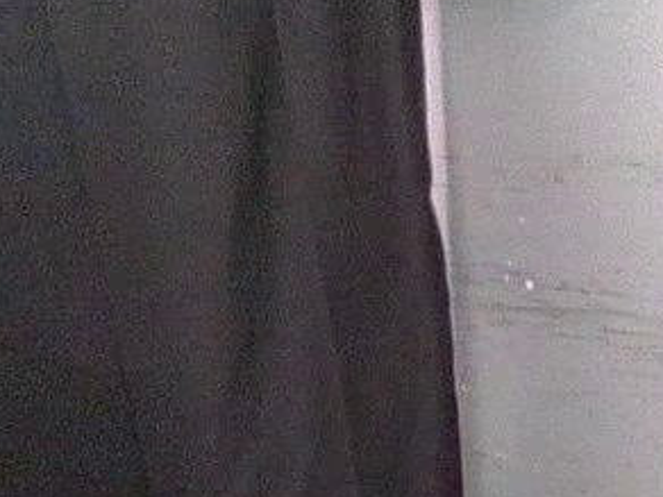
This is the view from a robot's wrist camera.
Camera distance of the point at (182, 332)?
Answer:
85.2cm.
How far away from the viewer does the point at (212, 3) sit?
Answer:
82.0cm.
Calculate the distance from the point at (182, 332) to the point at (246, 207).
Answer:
12.9cm.
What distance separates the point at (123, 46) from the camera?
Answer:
79.9cm.
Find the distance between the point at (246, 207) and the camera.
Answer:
85.1cm.
